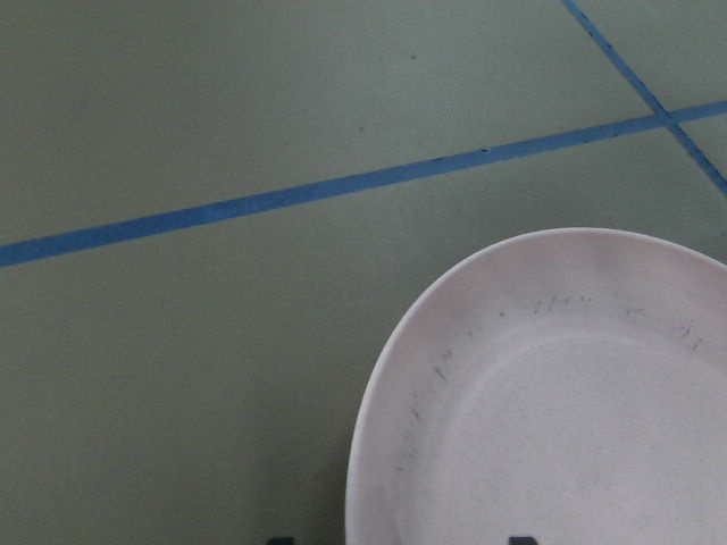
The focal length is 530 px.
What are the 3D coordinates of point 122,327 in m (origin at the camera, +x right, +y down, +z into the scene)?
(-0.092, 0.020, 0.202)

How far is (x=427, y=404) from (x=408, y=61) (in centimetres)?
20.7

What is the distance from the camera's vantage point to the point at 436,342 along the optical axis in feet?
0.650

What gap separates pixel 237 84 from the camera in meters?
0.275

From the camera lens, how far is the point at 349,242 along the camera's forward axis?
0.786 ft

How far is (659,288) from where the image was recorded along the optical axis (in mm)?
228

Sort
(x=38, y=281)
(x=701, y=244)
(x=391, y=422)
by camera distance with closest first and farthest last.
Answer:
1. (x=391, y=422)
2. (x=38, y=281)
3. (x=701, y=244)

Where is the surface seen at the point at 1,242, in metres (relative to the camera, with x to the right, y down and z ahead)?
(-0.144, -0.013, 0.209)

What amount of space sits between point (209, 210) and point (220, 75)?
0.284ft

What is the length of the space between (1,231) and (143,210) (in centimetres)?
5.4

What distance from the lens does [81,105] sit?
0.820ft

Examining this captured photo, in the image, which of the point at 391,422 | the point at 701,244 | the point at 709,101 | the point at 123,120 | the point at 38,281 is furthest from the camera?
the point at 709,101

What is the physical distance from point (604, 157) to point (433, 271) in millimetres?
137

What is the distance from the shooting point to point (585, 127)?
0.308 metres

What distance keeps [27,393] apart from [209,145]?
131mm

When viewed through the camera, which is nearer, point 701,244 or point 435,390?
point 435,390

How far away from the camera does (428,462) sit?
187 mm

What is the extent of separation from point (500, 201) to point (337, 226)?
0.086 metres

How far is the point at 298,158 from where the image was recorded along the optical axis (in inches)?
10.17

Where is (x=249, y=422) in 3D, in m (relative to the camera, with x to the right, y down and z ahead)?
(-0.042, 0.054, 0.193)

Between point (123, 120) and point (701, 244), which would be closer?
point (123, 120)

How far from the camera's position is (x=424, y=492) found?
0.595ft

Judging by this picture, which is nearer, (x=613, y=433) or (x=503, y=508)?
(x=503, y=508)
